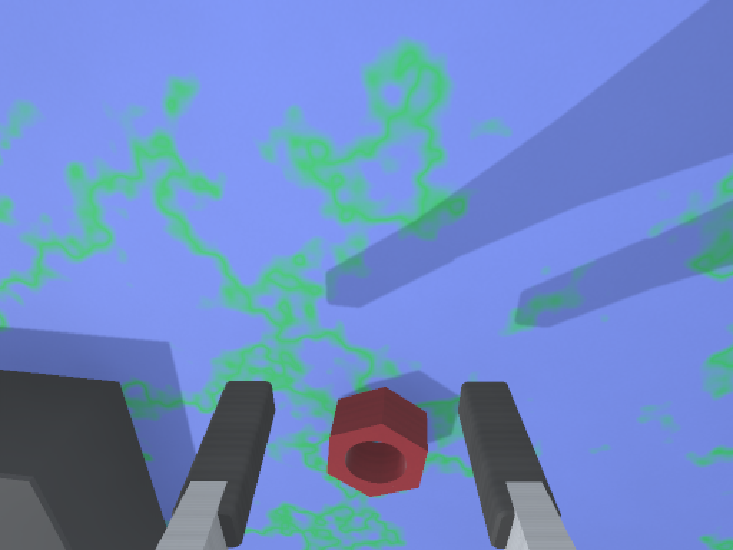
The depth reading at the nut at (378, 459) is 12.2 cm.
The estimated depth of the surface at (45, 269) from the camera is 11.0 cm.
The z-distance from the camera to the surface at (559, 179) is 8.6 cm.
